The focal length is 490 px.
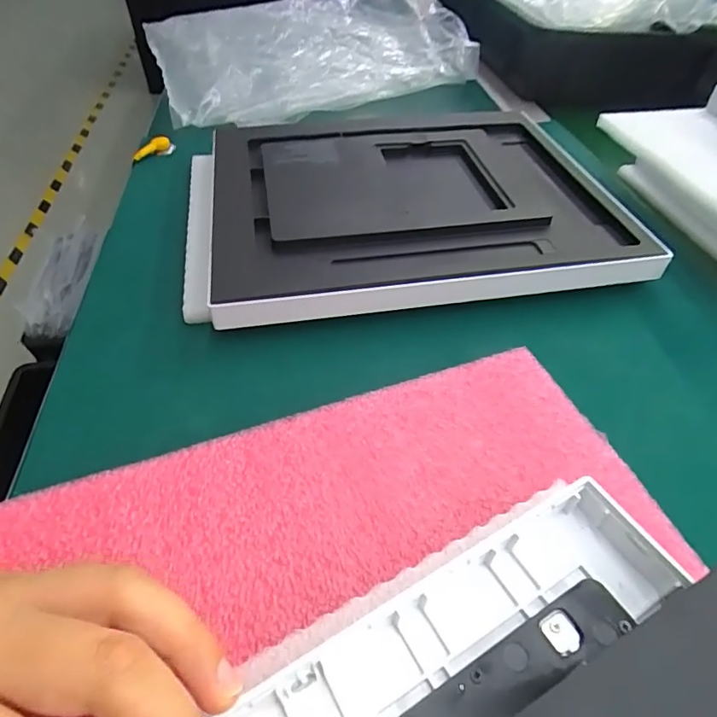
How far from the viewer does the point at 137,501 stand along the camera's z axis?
0.214 metres

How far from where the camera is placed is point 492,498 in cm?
21.9

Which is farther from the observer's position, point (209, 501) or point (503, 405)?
point (503, 405)

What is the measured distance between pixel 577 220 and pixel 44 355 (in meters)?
1.029

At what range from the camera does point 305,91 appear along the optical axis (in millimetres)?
539

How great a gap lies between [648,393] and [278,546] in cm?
23.3

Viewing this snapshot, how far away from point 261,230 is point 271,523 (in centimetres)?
21.4

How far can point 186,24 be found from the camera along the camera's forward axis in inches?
28.39

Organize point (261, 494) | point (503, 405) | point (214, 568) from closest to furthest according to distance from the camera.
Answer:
point (214, 568)
point (261, 494)
point (503, 405)

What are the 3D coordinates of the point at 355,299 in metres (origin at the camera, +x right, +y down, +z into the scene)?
(-0.002, -0.037, 0.305)

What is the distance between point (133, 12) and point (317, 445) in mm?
2670

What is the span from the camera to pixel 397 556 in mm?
200

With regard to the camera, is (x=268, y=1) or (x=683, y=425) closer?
(x=683, y=425)

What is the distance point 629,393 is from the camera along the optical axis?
11.61 inches

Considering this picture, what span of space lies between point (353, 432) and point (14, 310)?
103.2 centimetres

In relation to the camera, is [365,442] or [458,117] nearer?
[365,442]

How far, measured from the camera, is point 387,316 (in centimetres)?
31.9

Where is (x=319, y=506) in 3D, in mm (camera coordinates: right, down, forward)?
(-17, 64, 213)

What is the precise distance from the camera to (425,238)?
0.343m

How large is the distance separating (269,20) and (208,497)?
0.711 m

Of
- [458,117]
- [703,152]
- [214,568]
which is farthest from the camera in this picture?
[458,117]

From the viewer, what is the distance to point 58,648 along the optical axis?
12.6cm

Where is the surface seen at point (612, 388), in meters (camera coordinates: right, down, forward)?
(0.153, 0.018, 0.297)
